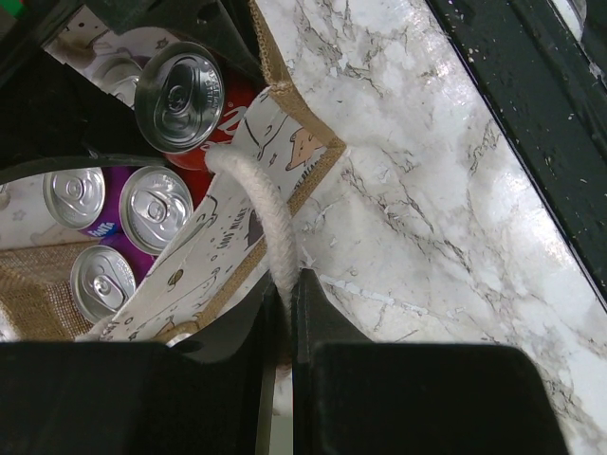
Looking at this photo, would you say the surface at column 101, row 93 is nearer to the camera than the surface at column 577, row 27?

Yes

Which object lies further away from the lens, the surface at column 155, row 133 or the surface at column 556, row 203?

surface at column 556, row 203

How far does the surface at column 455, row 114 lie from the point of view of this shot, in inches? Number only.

10.8

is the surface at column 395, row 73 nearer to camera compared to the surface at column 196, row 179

No

